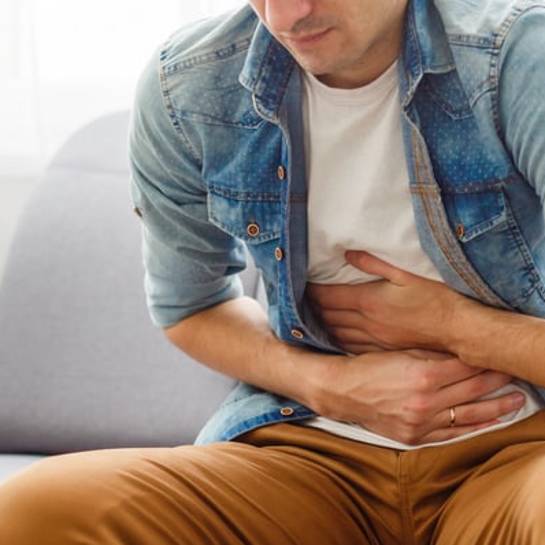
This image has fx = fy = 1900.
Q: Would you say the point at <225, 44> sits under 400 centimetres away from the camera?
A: yes
